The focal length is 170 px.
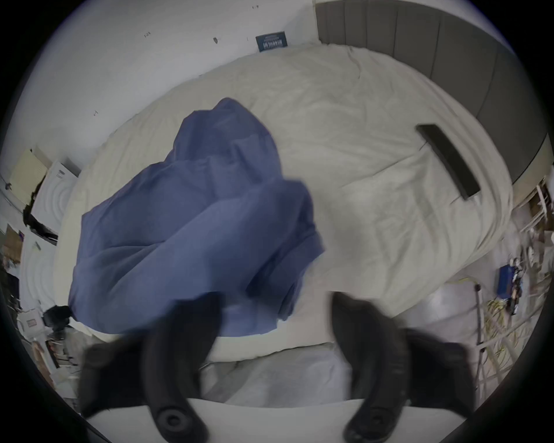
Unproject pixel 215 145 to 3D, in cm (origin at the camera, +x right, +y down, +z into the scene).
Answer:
(-9.9, -12.3, 23.6)

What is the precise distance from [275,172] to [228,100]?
226mm

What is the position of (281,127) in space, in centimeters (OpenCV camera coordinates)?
(0.8, -15.0, 23.8)

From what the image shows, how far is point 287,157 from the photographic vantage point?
0.212 m

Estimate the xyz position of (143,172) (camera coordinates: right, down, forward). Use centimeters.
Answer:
(-32.3, -11.9, 30.4)

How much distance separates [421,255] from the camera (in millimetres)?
139

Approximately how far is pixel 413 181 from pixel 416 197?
0.023 m

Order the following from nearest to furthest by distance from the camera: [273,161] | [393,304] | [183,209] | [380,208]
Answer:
[393,304] → [380,208] → [273,161] → [183,209]

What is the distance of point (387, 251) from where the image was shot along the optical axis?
0.150m

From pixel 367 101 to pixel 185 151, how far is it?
1.163 feet

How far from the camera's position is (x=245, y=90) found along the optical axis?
32.3 cm

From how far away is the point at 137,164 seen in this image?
30.0 centimetres

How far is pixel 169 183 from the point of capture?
0.904 ft

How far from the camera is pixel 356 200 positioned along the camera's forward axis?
0.175 metres

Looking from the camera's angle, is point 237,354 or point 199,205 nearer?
point 237,354

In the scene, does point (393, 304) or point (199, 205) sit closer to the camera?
point (393, 304)

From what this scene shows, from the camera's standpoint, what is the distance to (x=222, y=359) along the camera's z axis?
137 millimetres

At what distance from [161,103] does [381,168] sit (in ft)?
3.041

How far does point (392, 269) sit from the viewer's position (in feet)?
0.469

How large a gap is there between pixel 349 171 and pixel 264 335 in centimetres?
21.4

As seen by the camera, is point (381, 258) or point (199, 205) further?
point (199, 205)

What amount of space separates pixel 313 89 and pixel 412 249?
0.345 metres

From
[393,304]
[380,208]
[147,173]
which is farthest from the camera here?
[147,173]
